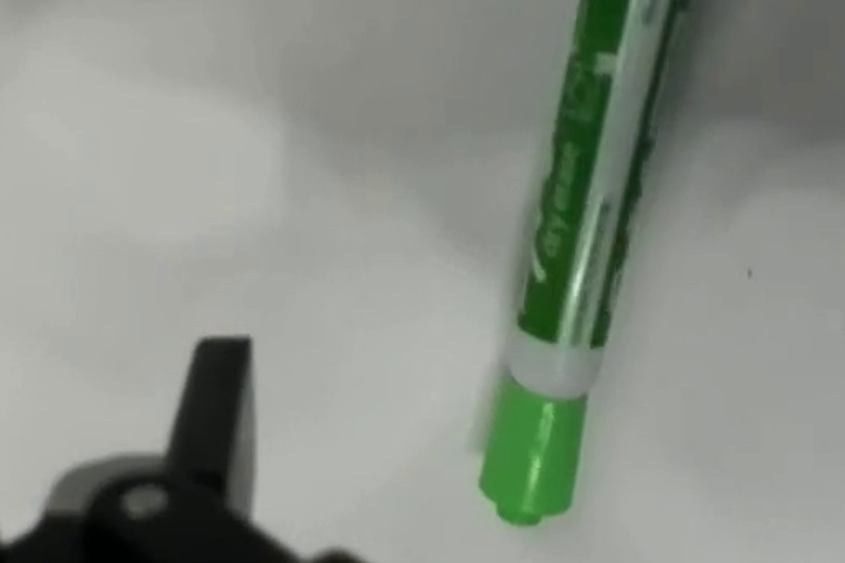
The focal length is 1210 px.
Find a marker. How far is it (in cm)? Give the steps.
Location: (595, 162)
Opposite edges: (539, 184), (637, 206)
Size in the image = √((637 - 539)² + (206 - 184)²) = 100 px
Physical size ≈ 1.8 cm
Depth = focal length × physical size / size in the image = 1210 × 1.8 / 100 = 21.8 cm
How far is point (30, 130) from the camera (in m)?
0.23
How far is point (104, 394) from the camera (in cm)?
24.8
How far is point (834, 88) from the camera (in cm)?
21.6
